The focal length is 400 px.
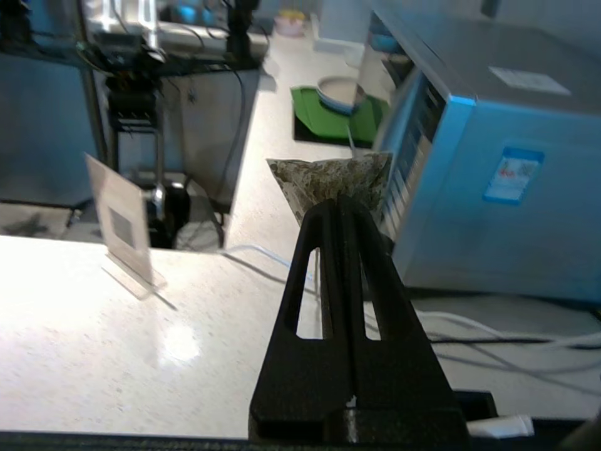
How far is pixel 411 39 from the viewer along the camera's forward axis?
0.554 meters

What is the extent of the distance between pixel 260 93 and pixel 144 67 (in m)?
0.384

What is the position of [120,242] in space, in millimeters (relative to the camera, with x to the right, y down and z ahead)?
(-231, 21, 517)

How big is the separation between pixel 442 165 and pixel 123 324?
406 millimetres

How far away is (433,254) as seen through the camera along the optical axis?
0.503 metres

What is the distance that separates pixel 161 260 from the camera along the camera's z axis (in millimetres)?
567

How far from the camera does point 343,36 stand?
1417 millimetres

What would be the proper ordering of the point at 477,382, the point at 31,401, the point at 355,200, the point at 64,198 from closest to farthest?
the point at 355,200, the point at 31,401, the point at 477,382, the point at 64,198

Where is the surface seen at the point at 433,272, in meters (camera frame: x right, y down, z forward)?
(0.171, 0.061, 0.522)

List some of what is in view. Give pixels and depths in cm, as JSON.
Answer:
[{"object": "tea bag", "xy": [330, 178], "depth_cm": 12.9}]

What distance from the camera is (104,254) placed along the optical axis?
0.562 metres

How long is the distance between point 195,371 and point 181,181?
135.1cm

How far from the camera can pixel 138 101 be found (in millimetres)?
1282

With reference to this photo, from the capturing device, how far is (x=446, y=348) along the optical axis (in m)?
0.502

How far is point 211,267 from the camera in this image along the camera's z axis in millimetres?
570

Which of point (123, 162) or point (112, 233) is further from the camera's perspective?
point (123, 162)

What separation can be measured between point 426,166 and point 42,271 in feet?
1.621

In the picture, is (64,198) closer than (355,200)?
No
